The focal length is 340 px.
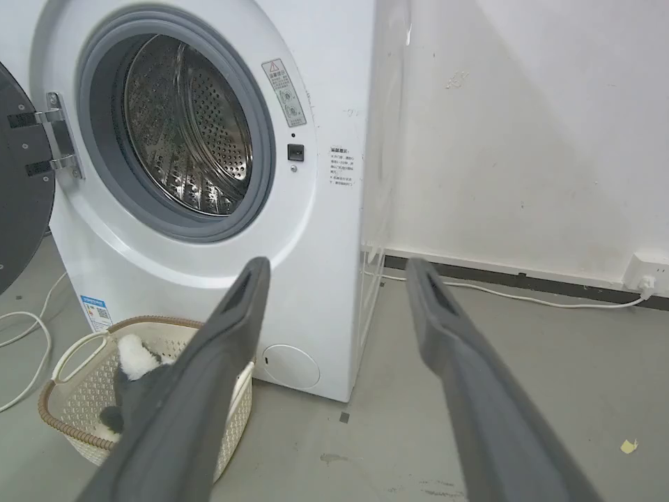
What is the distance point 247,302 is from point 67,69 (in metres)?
0.622

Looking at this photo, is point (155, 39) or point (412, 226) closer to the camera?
point (155, 39)

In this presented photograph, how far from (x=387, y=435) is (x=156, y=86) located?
2.452 feet

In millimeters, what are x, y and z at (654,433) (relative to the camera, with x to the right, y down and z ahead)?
(593, 339, 616)

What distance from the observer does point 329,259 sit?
490 millimetres

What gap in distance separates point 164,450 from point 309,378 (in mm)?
609

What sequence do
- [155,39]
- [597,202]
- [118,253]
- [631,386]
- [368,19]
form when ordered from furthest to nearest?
1. [597,202]
2. [631,386]
3. [118,253]
4. [155,39]
5. [368,19]

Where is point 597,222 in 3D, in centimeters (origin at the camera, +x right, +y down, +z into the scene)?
(67.4, -7.3, 87.2)

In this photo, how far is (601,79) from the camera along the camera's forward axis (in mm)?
730

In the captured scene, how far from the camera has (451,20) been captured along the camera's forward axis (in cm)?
75.4

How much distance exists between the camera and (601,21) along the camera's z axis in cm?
68.3

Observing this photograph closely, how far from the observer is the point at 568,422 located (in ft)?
2.099

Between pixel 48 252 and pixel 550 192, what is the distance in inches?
62.70

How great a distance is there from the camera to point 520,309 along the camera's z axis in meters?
0.935

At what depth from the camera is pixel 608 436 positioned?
0.615m

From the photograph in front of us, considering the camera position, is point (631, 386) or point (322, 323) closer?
point (322, 323)

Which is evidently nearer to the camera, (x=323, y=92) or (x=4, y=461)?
(x=323, y=92)

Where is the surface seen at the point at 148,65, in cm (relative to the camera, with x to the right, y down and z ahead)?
(-30.8, -30.9, 55.0)

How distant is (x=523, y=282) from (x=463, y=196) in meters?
0.317

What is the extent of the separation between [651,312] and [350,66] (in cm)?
107.5

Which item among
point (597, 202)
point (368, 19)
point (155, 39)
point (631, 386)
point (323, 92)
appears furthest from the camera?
point (597, 202)

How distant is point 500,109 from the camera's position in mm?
811

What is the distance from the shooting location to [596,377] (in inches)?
28.78
